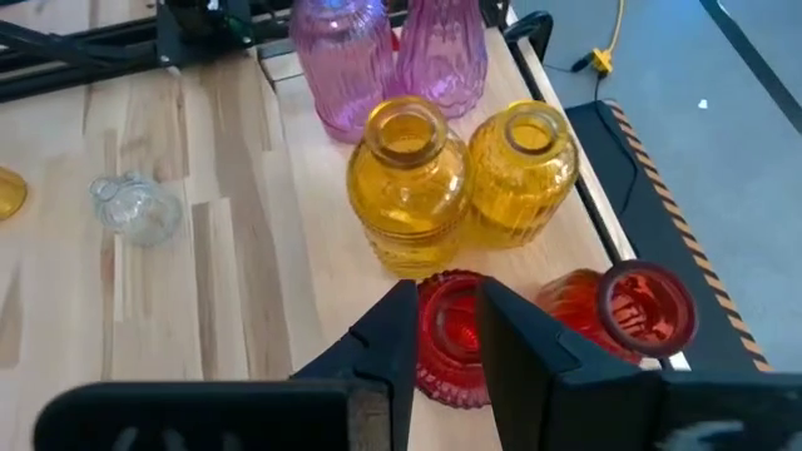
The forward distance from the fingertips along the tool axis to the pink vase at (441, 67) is 19.6 centimetres.
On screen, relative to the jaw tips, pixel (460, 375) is lower.
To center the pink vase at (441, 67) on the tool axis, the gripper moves 1.1 centimetres right and 6.0 centimetres up.
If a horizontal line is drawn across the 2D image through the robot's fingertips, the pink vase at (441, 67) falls above it.
